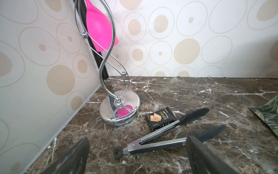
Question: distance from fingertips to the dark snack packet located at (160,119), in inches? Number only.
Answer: 7.5

